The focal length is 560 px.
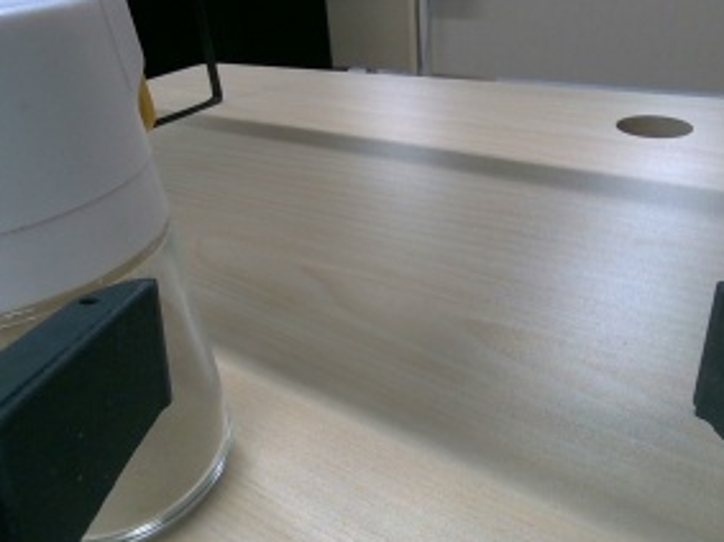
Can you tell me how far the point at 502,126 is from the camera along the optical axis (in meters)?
0.463

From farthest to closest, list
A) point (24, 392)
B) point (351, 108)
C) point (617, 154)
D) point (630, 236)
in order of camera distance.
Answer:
point (351, 108)
point (617, 154)
point (630, 236)
point (24, 392)

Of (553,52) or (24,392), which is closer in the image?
(24,392)

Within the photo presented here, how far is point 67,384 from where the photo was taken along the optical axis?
0.233 feet

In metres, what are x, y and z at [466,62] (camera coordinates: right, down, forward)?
(0.320, -0.634, 1.664)

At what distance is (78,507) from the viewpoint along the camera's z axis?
7.3cm

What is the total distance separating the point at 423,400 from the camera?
8.39 inches

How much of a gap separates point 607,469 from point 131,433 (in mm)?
155

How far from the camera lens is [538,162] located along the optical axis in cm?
39.8

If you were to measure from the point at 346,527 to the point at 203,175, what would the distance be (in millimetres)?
311

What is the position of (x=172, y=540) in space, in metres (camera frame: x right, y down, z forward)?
(-0.057, 0.082, 0.172)

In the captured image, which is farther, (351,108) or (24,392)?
(351,108)

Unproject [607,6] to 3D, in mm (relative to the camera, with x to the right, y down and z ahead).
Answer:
(641, -691, 1407)

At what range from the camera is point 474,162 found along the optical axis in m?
0.405

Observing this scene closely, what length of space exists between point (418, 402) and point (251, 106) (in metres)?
0.427

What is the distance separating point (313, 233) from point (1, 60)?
0.773 ft

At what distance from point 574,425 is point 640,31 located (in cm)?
152.3

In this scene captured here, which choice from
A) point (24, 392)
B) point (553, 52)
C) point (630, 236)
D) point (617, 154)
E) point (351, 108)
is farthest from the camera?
point (553, 52)

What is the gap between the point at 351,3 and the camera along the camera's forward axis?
1719 millimetres

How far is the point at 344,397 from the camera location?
0.217 meters

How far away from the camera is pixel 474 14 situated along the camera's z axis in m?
1.583

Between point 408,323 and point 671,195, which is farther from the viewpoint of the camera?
point 671,195

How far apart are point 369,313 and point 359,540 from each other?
112 millimetres
